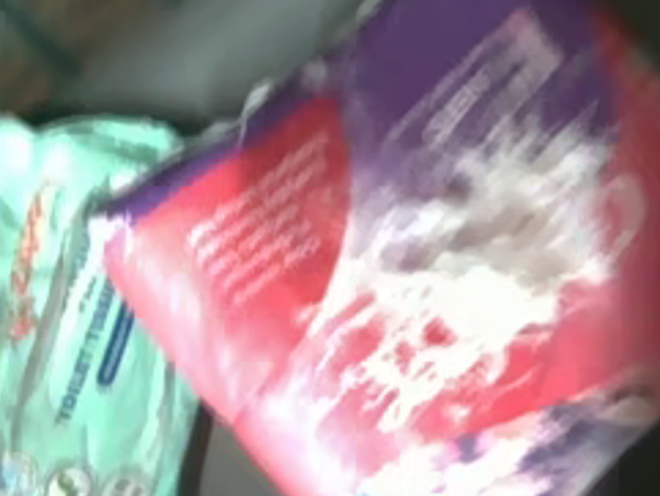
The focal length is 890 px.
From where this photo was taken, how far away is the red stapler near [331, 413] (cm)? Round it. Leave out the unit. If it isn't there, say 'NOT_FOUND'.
NOT_FOUND
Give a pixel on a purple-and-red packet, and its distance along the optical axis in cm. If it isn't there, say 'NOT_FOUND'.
[469, 253], 20 cm
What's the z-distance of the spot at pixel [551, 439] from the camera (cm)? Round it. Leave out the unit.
20
